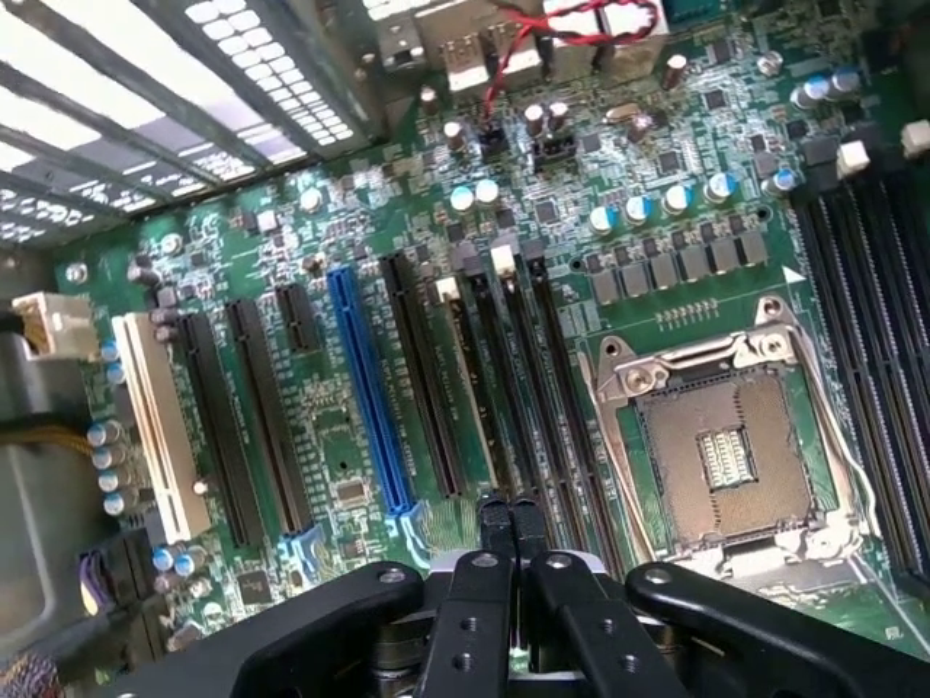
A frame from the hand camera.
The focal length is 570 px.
Is the empty processor socket @ (x=720, y=445) small enough across to fit a 10 centimetres opening?
Answer: Yes
